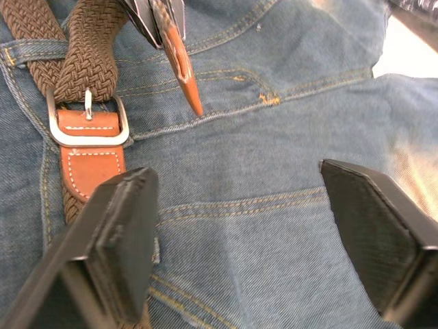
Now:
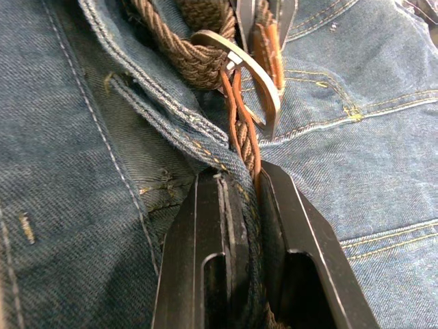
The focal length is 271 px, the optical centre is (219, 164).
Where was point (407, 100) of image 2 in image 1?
[329, 81]
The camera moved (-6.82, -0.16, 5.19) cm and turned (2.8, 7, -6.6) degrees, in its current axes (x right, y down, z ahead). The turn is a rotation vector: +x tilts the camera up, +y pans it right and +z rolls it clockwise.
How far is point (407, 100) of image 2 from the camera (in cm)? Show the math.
Match in image 1: (329, 81)
Lens distortion: small
Without the rotation = (329, 81) rotated by (-2.8, -7, 6.6) degrees = (299, 109)
Shift in x = 299 − 407 = -108 px
Pixels from centre = 299 − 219 = 80 px
Depth = (focal length × move right − pixels from centre × move ahead) / shift = (271 × (-6.82) − 80 × 5.19) / (-108) = (-1848.22 − 415.2) / (-108) = -2263.42 / (-108) = 21.0 cm
